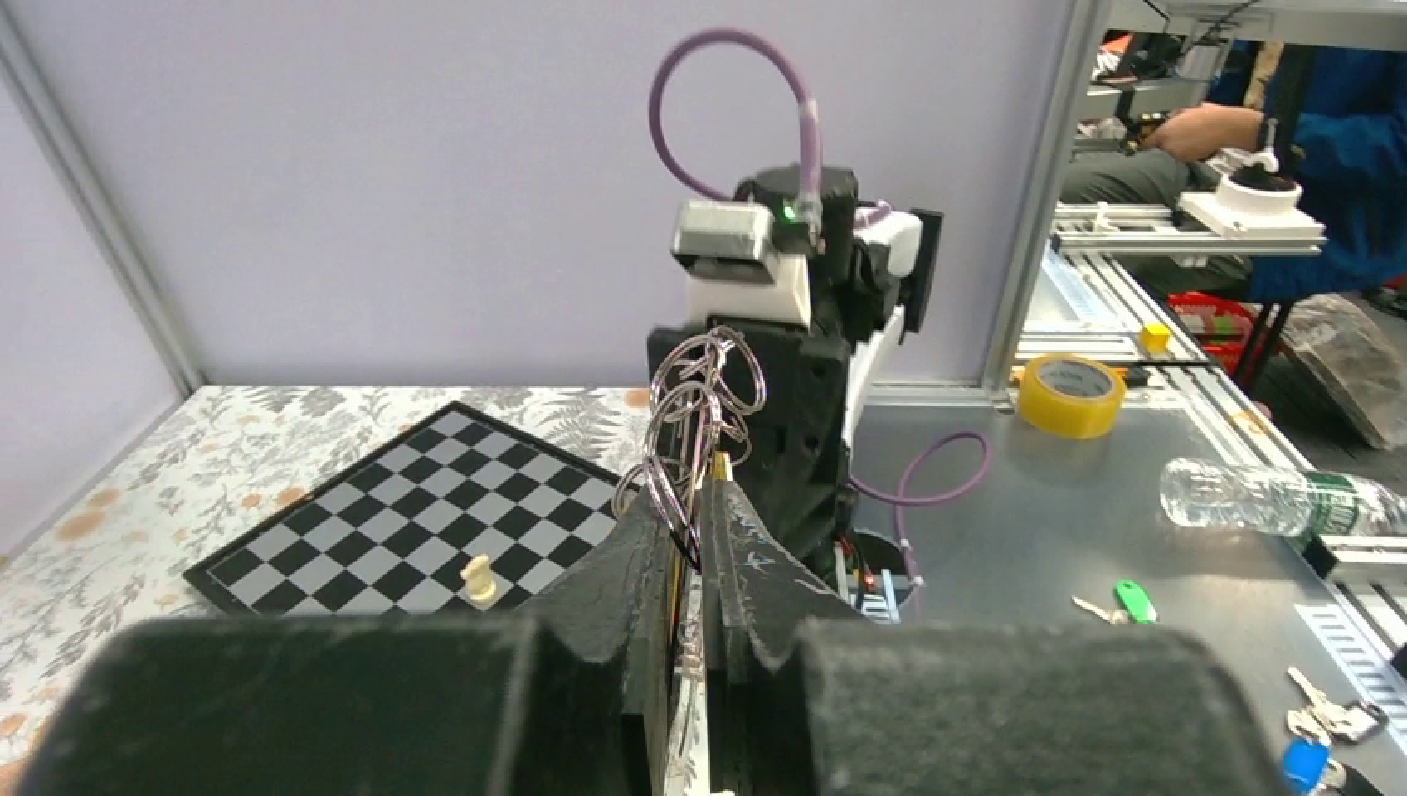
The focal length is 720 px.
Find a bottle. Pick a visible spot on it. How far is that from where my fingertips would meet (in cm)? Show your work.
Where the fingertips would meet: pixel (696, 495), depth ≈ 14.9 cm
Bottle: pixel (1276, 501), depth ≈ 63.7 cm
Ahead = object depth − fingertip depth = 63.7 − 14.9 = 48.8 cm
Right of the fingertips ≈ 51.7 cm
Down from the fingertips ≈ 6.8 cm
Total distance = √(ahead² + right² + down²) = √(48.8² + 51.7² + 6.8²) = 71.4 cm
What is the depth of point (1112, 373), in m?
0.804
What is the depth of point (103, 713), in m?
0.031
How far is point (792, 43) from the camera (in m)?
0.678
